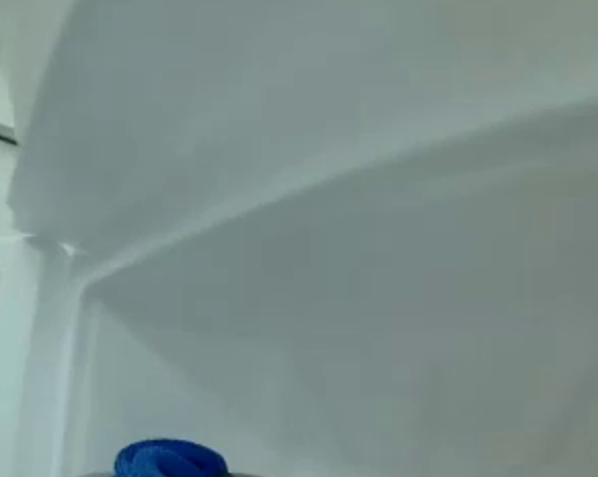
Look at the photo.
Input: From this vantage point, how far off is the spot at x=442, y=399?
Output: 17 centimetres.
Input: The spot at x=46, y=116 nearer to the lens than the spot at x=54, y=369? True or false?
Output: True.
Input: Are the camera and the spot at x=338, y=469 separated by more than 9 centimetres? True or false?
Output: True.
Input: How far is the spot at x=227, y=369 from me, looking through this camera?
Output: 18 centimetres.
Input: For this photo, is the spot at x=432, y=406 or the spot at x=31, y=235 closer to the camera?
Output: The spot at x=31, y=235.
